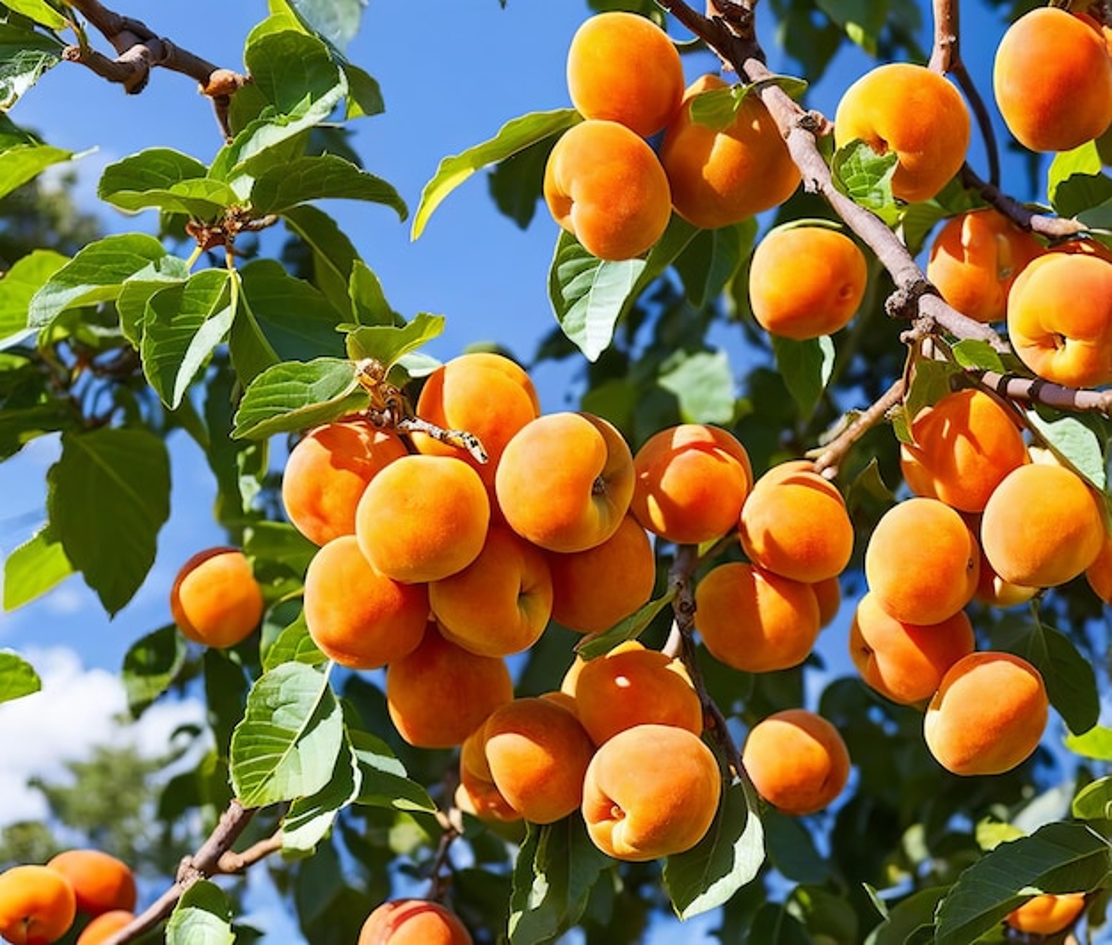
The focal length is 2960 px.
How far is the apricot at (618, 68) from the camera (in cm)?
119.1
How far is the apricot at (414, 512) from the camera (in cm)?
107.8
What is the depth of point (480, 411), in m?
1.117
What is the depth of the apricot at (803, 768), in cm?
120.9
